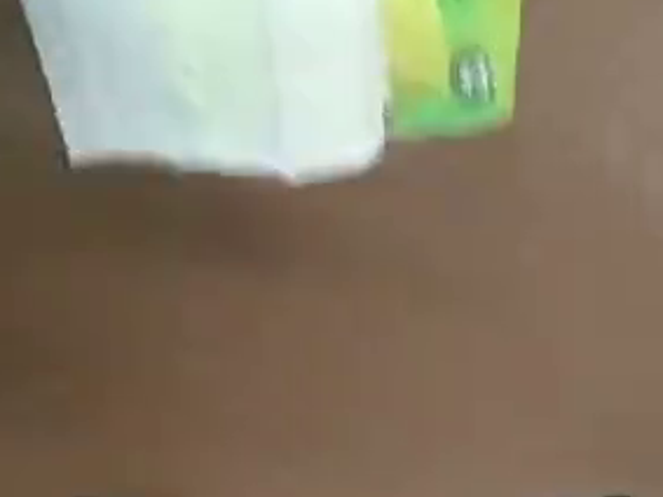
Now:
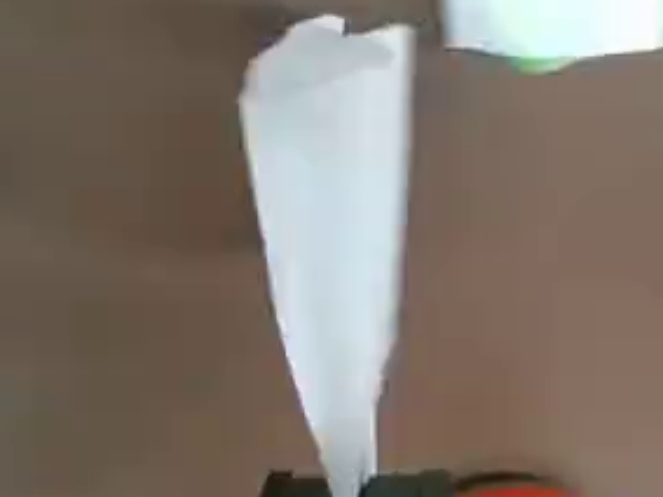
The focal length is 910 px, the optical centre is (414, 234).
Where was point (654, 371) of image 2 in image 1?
out of view
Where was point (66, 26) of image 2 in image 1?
out of view
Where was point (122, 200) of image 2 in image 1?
out of view
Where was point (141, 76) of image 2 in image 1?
out of view
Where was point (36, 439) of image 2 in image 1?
out of view
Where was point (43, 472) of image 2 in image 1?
out of view
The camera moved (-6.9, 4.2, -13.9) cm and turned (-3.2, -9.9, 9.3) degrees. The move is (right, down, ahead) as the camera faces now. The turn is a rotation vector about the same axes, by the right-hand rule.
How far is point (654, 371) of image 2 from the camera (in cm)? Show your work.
Match in image 1: out of view, so can't triangulate
Estimated depth ≈ 55.7 cm
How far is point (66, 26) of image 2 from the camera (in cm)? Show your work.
Match in image 1: out of view, so can't triangulate
Estimated depth ≈ 38.8 cm
